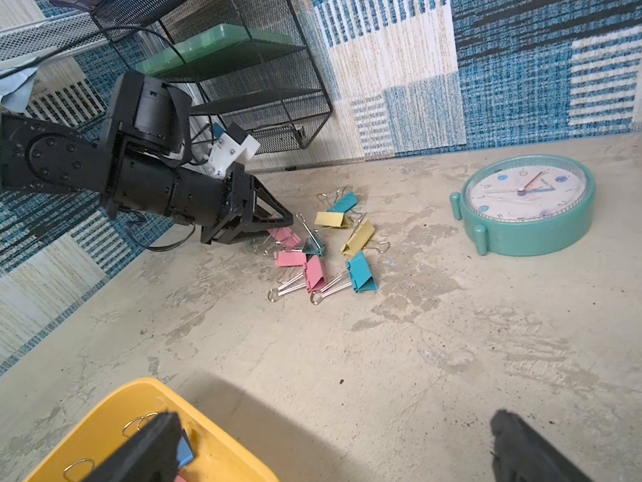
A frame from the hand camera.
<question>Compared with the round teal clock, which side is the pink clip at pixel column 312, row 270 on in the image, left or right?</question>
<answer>left</answer>
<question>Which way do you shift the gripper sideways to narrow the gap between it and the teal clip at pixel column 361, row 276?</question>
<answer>right</answer>
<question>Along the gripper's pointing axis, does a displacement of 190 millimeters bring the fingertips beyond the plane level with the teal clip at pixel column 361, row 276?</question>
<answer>Nope</answer>
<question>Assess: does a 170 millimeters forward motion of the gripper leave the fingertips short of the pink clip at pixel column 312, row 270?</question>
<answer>Yep</answer>
